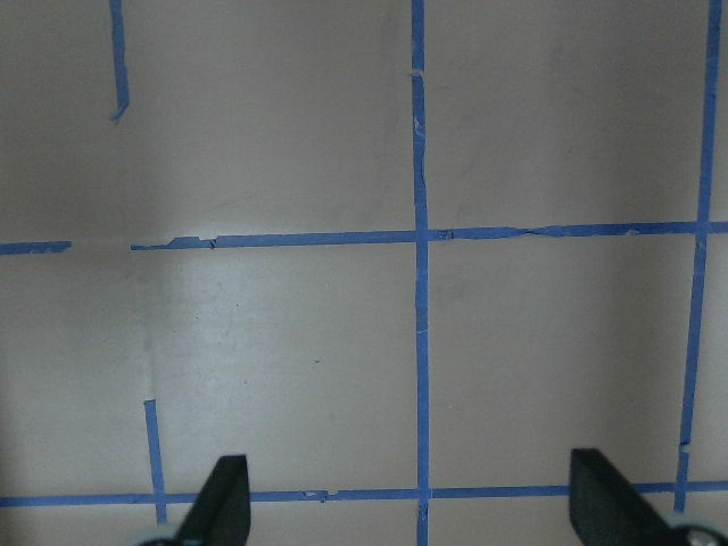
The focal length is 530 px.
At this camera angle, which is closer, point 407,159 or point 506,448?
point 407,159

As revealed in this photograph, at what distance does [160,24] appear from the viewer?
427 mm

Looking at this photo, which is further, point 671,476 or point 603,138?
point 671,476

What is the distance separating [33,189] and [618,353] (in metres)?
0.527

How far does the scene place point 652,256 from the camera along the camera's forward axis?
0.453 metres

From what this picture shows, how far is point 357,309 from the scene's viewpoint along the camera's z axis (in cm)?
46.5

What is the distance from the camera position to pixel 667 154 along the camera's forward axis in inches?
17.28

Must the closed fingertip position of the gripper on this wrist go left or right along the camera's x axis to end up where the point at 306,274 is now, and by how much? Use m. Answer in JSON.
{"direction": "left", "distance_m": 0.064}

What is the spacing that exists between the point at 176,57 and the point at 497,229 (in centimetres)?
30.1

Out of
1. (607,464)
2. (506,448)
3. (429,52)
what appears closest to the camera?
(607,464)

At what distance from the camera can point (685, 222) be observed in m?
0.448

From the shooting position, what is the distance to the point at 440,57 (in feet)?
1.405

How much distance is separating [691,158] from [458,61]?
0.688 feet

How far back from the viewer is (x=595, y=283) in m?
0.458

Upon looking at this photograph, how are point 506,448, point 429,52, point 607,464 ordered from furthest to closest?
point 506,448 > point 429,52 > point 607,464

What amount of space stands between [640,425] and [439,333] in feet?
0.667

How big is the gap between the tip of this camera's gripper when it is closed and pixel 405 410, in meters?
0.327

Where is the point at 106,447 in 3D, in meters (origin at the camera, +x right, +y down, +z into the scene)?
(-0.241, 0.162, 0.489)

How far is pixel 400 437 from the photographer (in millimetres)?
484

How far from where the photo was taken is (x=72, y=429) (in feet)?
1.596

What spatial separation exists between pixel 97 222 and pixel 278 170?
16.3cm

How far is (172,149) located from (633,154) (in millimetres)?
384

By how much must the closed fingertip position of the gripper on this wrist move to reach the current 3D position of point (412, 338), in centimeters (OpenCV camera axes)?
(2.9, 0.0, 30.8)

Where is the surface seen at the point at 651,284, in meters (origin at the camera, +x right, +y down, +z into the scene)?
(0.246, 0.010, 0.457)

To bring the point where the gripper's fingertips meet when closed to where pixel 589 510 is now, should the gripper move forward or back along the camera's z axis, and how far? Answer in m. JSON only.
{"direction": "back", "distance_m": 0.029}

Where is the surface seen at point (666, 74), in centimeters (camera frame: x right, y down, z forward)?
(24.3, -16.1, 42.8)

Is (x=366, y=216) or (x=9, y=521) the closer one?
(x=366, y=216)
